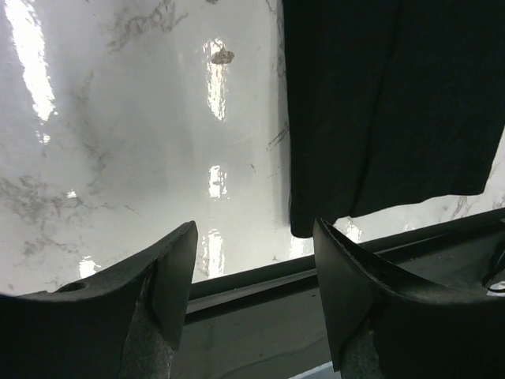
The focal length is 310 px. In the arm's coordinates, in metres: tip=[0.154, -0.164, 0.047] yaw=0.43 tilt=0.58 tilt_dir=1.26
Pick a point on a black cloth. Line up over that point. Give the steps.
Black cloth: at (397, 80)
Where the gripper would land: (225, 194)
Gap right in the image: about 0.110 m
Gap up in the image: about 0.058 m
Image right, in the arm's axes = (cos(yaw), sin(yaw)) = (cos(0.43), sin(0.43)) = (0.909, 0.417)
Image up, in the arm's axes = (-sin(yaw), cos(yaw)) = (-0.417, 0.909)
Move = gap right * image right + gap up * image up = 0.110 * (0.909, 0.417) + 0.058 * (-0.417, 0.909) = (0.076, 0.099) m
Target = tip + move = (0.154, -0.164) + (0.076, 0.099) = (0.230, -0.065) m
Distance to move = sqrt(0.076^2 + 0.099^2) = 0.125 m
Already lined up (within 0.02 m)? 0.125 >= 0.02, so no
